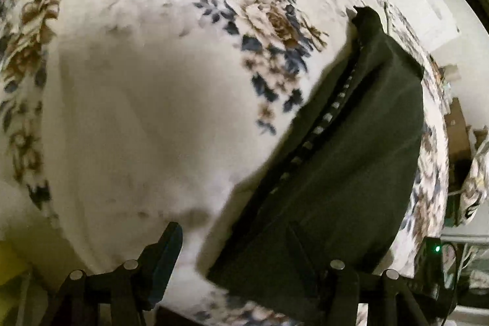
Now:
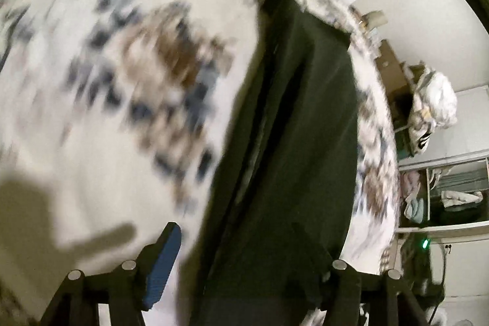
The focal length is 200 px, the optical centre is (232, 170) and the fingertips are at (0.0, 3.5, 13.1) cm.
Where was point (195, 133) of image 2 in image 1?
[290, 75]
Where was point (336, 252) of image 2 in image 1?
[373, 258]
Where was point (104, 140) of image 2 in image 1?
[218, 47]
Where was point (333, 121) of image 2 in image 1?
[401, 129]
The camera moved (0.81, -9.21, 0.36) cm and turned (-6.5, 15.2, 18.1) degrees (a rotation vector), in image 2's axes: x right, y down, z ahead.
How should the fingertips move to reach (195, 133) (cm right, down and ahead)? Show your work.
Same point in image 1: (290, 75)
Lens distortion: too large to triangulate
Depth by eye ≈ 17.2 cm
Right of the camera ≈ -3.3 cm
Down from the camera ≈ -3.3 cm
From the fingertips = (right, down, depth) - fingertips = (-3.3, -3.3, 17.2) - (0.0, 3.5, 13.1) = (-3.3, -6.8, 4.1) cm
Is that point where the fingertips would close? no
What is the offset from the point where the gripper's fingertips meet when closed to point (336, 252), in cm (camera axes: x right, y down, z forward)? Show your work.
Same point in image 1: (373, 258)
Lens distortion: too large to triangulate
Depth by eye ≈ 25.3 cm
Right of the camera ≈ 15.7 cm
Down from the camera ≈ 12.4 cm
From the fingertips = (right, down, depth) - fingertips = (15.7, 12.4, 25.3) - (0.0, 3.5, 13.1) = (15.7, 8.9, 12.2) cm
Is that point where the fingertips would close? no
